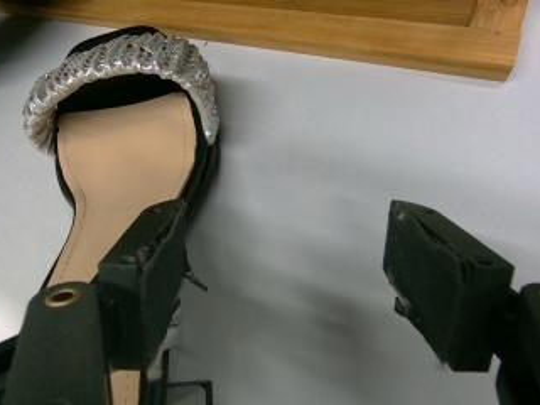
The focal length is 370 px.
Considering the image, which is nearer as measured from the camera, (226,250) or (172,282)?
(172,282)

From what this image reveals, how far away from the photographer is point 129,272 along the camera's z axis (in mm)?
67

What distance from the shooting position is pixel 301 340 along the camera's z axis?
0.138 meters

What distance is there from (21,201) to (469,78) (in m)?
0.236

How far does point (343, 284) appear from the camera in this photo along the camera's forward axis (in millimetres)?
144

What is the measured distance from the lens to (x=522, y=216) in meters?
0.141

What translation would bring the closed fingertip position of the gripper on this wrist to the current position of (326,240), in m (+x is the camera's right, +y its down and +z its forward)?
(0.019, 0.009, 0.039)

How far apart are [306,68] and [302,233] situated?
91 millimetres

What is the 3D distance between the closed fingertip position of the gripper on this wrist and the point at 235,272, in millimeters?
51

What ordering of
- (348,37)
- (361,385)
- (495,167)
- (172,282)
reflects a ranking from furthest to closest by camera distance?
(348,37)
(495,167)
(361,385)
(172,282)

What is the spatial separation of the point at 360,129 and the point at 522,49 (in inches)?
3.20

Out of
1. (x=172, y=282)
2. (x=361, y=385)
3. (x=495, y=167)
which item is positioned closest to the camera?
(x=172, y=282)

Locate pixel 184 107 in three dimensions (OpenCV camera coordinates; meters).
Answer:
(-0.041, -0.046, 0.175)

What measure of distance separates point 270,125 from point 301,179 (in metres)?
0.035

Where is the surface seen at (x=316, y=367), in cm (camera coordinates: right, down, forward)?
(1.7, 6.0, 13.4)

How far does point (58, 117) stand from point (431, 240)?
0.635ft

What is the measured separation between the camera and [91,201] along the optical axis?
157 millimetres

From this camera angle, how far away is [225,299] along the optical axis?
0.493ft

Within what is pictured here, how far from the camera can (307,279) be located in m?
0.147

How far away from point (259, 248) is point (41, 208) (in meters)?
0.123

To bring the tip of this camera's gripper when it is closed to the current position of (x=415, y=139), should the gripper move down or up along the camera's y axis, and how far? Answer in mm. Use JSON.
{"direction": "up", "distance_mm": 34}

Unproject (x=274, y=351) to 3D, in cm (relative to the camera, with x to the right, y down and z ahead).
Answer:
(0.1, 5.6, 13.9)

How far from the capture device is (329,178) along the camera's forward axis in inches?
6.43

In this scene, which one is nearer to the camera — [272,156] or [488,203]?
[488,203]

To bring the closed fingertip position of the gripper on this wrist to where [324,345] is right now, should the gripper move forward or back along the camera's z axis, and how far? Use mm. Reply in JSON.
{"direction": "forward", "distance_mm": 23}

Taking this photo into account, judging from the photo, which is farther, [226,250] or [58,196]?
[58,196]

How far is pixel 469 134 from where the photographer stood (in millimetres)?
158
